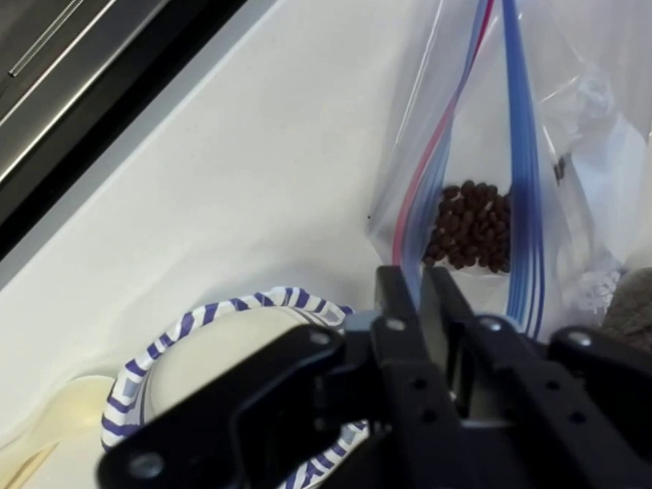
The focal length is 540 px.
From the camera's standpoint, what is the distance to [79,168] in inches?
11.02

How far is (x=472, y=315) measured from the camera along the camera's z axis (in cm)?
13.3

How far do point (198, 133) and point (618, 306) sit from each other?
0.289m

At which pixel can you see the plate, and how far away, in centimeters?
(194,355), 29.2 centimeters

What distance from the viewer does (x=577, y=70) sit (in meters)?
0.297

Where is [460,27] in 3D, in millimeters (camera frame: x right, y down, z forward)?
(66, -107, 267)

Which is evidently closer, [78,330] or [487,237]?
[78,330]

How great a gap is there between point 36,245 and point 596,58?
0.998 feet

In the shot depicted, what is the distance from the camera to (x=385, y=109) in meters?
0.272

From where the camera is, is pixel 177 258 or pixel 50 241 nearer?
pixel 50 241

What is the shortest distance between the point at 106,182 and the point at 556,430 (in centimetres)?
21.0

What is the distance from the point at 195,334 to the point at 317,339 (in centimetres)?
18.5

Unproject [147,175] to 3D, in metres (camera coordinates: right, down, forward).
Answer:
(-0.081, -0.031, 0.242)

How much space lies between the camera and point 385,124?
0.276 metres

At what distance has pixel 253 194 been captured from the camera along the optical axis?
0.872 feet

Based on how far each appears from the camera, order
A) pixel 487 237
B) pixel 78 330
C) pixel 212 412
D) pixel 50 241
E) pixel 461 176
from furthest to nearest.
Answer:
1. pixel 487 237
2. pixel 461 176
3. pixel 78 330
4. pixel 50 241
5. pixel 212 412

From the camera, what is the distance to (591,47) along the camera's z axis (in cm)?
29.5

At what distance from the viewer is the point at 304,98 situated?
0.254 meters
